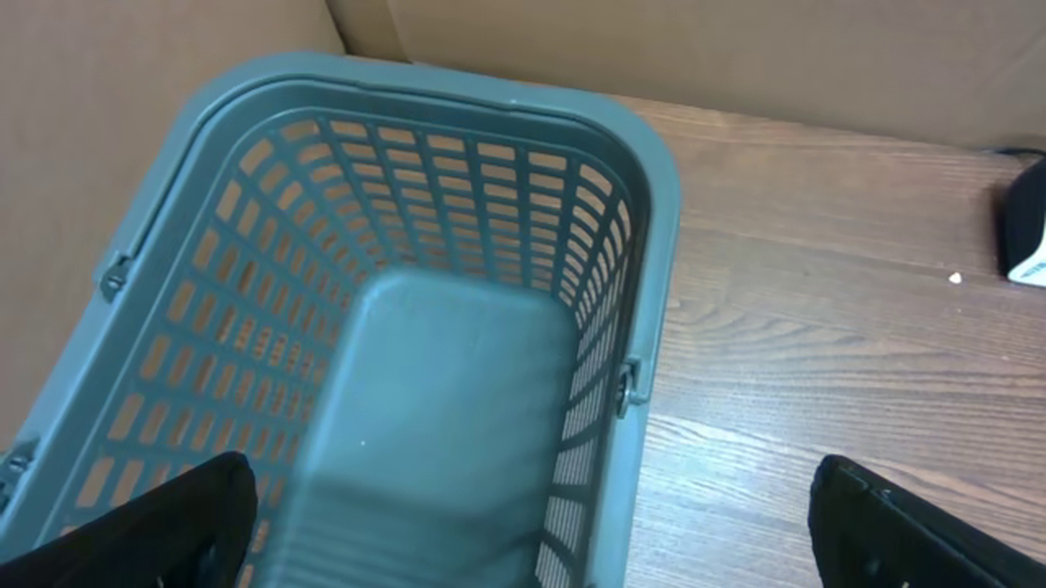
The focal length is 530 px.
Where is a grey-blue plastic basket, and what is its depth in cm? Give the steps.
Position in the image: (636, 213)
Opposite edges: (88, 304), (656, 354)
Span in pixels = √((656 − 88)² + (354 − 304)²) = 570 px
Physical span ≈ 27.6 cm
Depth = focal length × physical span ÷ span in pixels = 530 × 27.6 ÷ 570 = 25.7 cm
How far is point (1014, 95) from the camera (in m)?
0.534
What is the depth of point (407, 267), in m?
0.547
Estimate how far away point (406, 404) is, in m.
0.511
